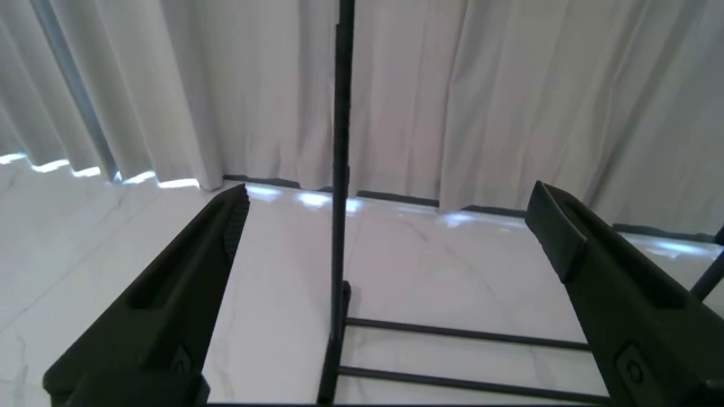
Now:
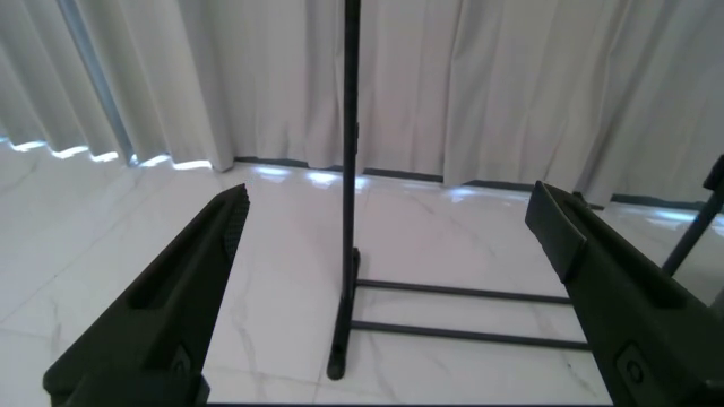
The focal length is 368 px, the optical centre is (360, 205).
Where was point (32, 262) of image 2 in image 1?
[0, 292]
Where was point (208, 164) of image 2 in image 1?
[195, 183]
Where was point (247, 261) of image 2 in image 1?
[231, 294]
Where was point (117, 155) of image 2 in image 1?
[99, 171]
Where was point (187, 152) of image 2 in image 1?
[172, 169]
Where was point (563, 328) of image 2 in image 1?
[562, 376]
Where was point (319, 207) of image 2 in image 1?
[309, 231]
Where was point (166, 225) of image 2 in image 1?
[148, 250]
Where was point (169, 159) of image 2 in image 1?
[154, 177]
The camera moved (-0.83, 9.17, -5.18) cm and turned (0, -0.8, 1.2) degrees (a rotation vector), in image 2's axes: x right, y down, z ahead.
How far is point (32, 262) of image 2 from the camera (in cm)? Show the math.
In image 1: (0, 292)
Lens distortion: small
Without the rotation = (0, 292) rotated by (0, 0.8, -1.2) degrees = (12, 298)
Shift in y = 298 − 262 = 36 px
Pixels from centre = 298 − 205 = 93 px
Depth = (focal length × move down − pixels from centre × move ahead) / shift = (368 × 9.17 − 93 × (-5.18)) / 36 = (3374.56 − (-481.74)) / 36 = 3856.3 / 36 = 107.1 cm
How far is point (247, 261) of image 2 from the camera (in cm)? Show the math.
In image 1: (231, 294)
Lens distortion: small
Without the rotation = (231, 294) rotated by (0, 0.8, -1.2) degrees = (239, 296)
Shift in y = 296 − 261 = 35 px
Pixels from centre = 296 − 205 = 91 px
Depth = (focal length × move down − pixels from centre × move ahead) / shift = (368 × 9.17 − 91 × (-5.18)) / 35 = (3374.56 − (-471.38)) / 35 = 3845.94 / 35 = 109.9 cm
